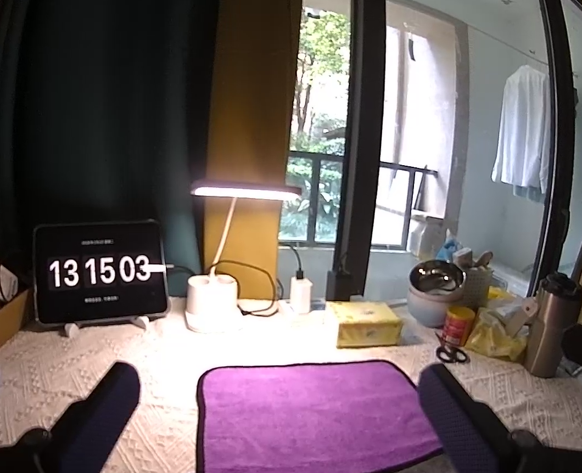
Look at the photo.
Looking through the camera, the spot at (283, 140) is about 56.8 centimeters away.
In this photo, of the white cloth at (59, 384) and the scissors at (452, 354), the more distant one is the scissors.
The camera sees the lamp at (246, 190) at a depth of 45.9 centimeters.
